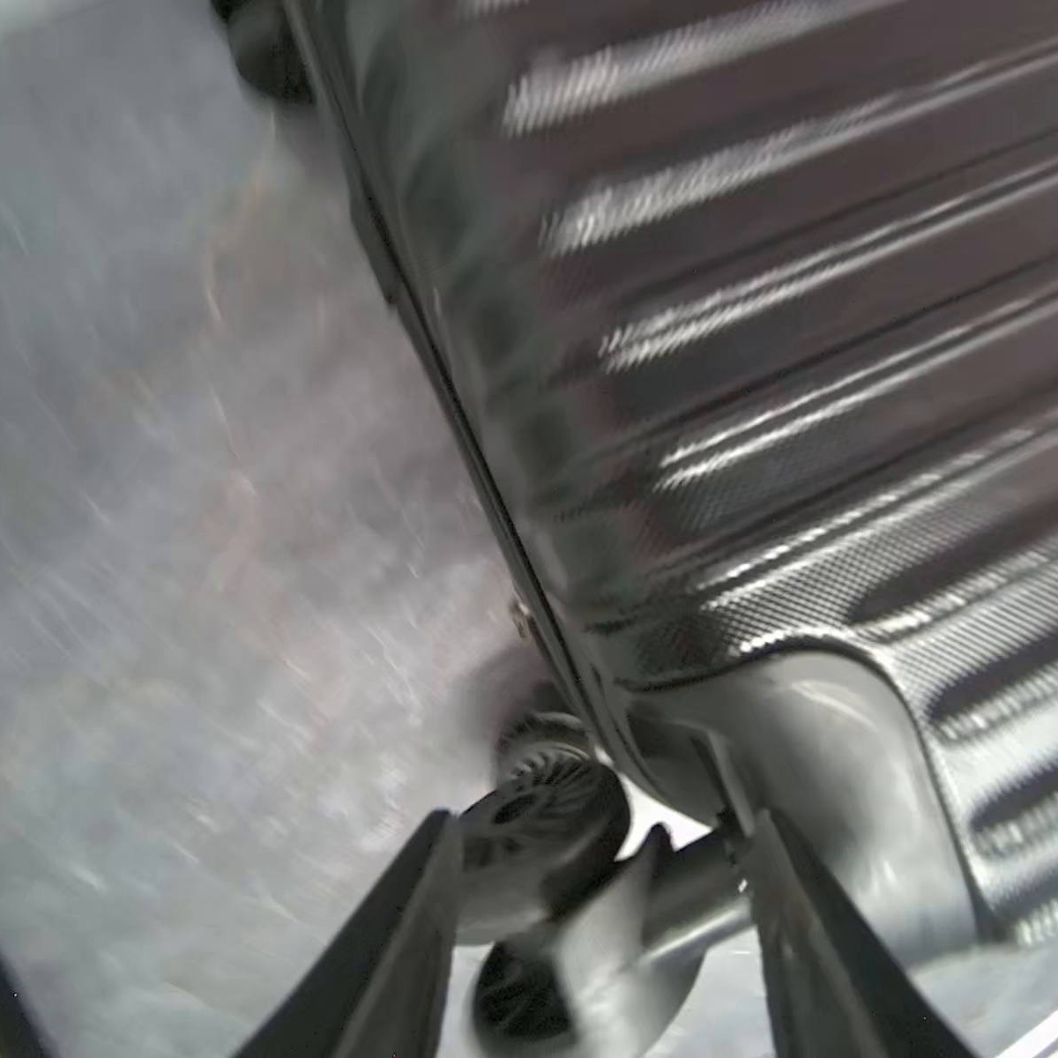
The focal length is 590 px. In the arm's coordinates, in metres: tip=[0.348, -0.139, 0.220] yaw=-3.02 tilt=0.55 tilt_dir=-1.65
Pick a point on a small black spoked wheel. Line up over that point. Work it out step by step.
Small black spoked wheel: at (544, 879)
Spot straight below the gripper: (549, 650)
Error right in the picture ≈ -0.008 m
Error up in the picture ≈ -0.014 m
Picture right, in the arm's axes = (cos(yaw), sin(yaw)) = (cos(-3.02), sin(-3.02)) = (-0.993, -0.121)
Picture up, in the arm's axes = (-sin(yaw), cos(yaw)) = (0.121, -0.993)
Move = error right × picture right + error up × picture up = -0.008 × (-0.993, -0.121) + (-0.014) × (0.121, -0.993) = (0.006, 0.015) m
Target = tip + move = (0.348, -0.139) + (0.006, 0.015) = (0.354, -0.124) m
Length of the move = √(0.006² + 0.015²) = 0.016 m
Lined up already (within 0.02 m)? 0.016 < 0.02, so yes
